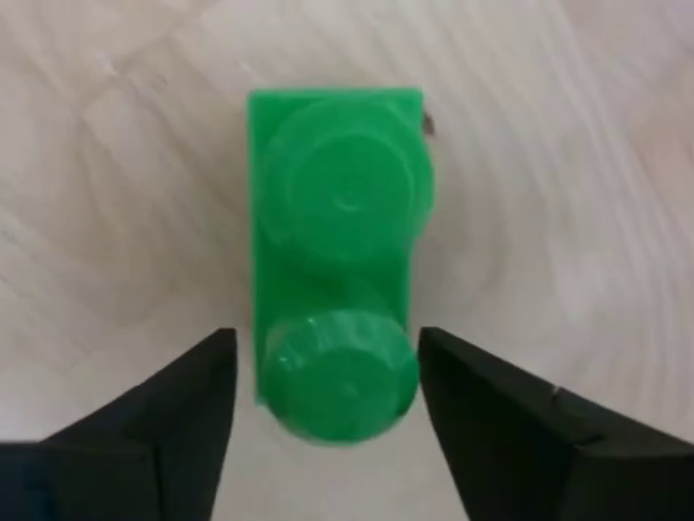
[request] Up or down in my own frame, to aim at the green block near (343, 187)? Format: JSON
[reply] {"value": "up"}
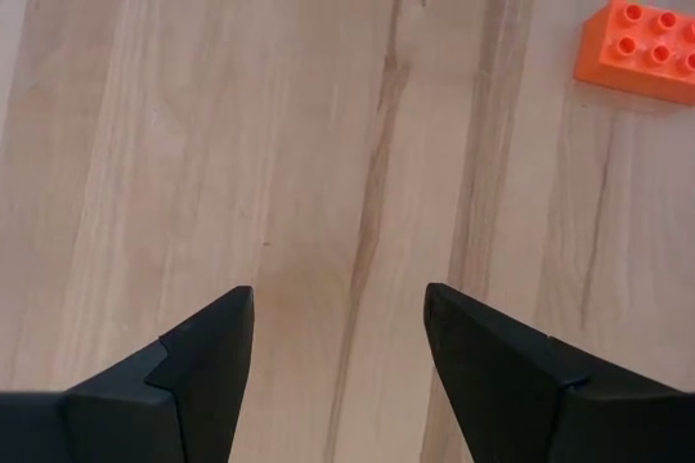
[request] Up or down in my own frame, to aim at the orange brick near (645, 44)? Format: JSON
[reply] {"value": "up"}
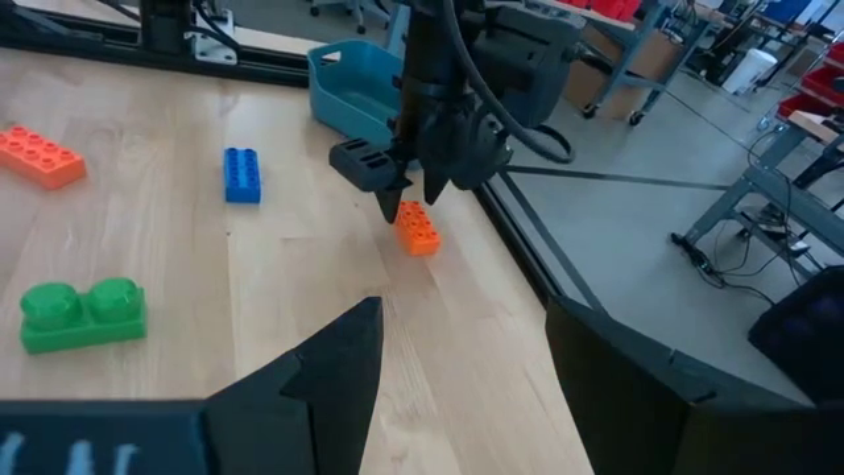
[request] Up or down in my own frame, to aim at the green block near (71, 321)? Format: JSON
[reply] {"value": "down"}
